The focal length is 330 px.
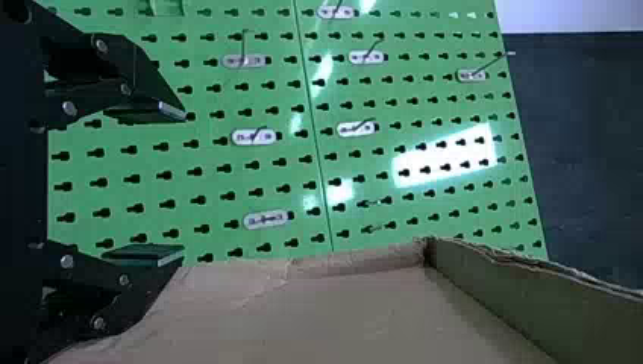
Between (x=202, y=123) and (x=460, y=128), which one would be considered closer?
(x=202, y=123)

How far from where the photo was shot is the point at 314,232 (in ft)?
1.936

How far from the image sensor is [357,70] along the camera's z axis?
65.5 cm

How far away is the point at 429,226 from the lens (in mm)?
649

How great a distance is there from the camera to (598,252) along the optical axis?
1.365 meters

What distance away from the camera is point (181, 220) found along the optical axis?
1.764ft

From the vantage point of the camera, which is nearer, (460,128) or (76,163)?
(76,163)

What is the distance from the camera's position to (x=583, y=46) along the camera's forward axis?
1.024 meters

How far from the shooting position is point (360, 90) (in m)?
0.651

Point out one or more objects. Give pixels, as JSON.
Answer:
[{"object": "box", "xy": [364, 319]}]

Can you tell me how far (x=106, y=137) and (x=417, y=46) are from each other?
0.620 metres

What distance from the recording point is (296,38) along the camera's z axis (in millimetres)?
633

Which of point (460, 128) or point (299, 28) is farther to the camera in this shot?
point (460, 128)

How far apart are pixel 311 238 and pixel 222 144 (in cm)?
23.2

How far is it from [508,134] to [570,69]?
0.565 m

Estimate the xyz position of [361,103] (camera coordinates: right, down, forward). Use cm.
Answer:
(8.1, -15.9, 64.8)

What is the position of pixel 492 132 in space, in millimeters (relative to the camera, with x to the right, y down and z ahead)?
(377, -113, 716)

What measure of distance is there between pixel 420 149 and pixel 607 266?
1.293 meters
